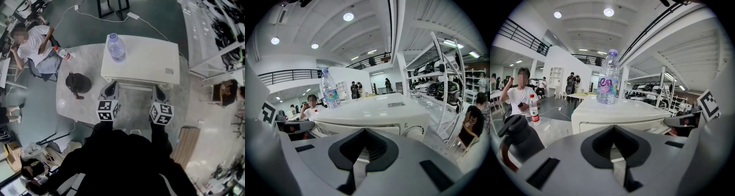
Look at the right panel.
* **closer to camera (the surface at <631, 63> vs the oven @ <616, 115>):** oven @ <616, 115>
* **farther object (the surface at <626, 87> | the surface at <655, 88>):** surface at <626, 87>
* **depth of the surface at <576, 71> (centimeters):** 288
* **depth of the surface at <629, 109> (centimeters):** 17
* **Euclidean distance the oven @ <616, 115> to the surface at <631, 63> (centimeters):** 293
